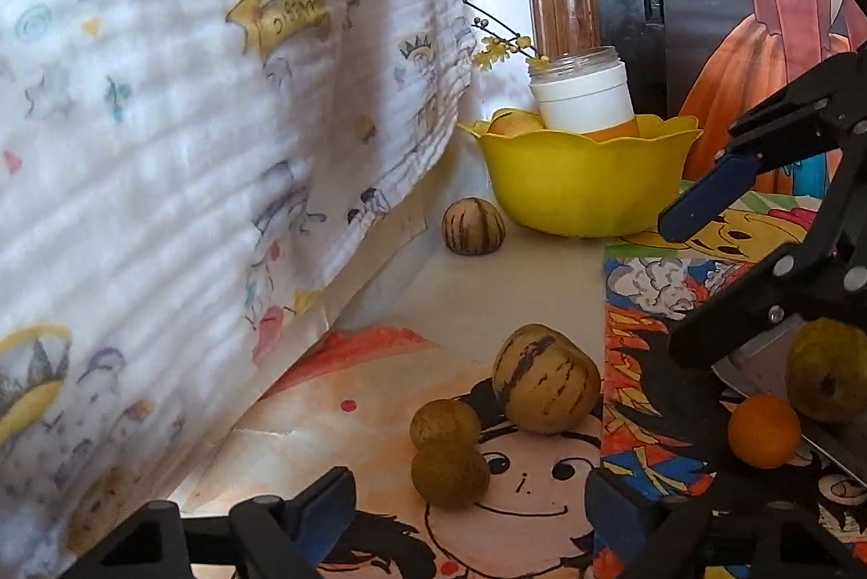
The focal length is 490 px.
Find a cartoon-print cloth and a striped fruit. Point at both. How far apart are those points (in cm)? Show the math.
Cartoon-print cloth: at (186, 100), depth ≈ 9.2 cm
Striped fruit: at (474, 228), depth ≈ 38.0 cm
Difference across the image ≈ 8.3 cm
Depth difference = 38.0 − 9.2 = 28.8 cm
Distance = √(difference across the image² + depth difference²) = √(8.3² + 28.8²) = 30.0 cm
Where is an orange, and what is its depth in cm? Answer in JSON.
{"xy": [763, 424], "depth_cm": 17.3}
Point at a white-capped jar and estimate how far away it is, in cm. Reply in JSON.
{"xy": [581, 91], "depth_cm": 33.3}
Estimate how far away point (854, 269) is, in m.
0.087
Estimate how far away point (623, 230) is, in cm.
38.0
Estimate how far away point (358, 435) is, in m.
0.212
